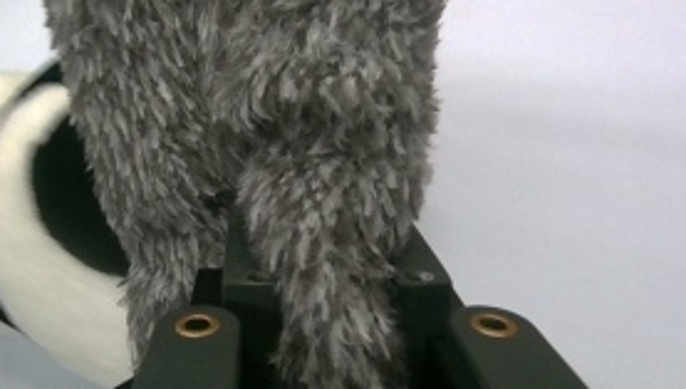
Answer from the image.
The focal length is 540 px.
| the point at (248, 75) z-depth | 9 centimeters |
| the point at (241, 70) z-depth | 9 centimeters |
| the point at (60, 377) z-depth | 26 centimeters |
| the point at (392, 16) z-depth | 8 centimeters |
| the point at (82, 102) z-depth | 10 centimeters |
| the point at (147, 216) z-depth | 10 centimeters |
